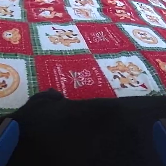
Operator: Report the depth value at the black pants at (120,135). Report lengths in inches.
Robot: Around 6.1 inches.
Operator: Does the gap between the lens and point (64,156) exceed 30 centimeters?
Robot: No.
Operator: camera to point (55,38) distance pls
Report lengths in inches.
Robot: Around 10.7 inches.
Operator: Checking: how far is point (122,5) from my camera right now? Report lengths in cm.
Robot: Around 44.2 centimeters.
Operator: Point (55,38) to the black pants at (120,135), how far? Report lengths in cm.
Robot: Around 18.0 centimeters.
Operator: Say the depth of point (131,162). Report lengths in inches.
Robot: Around 5.4 inches.
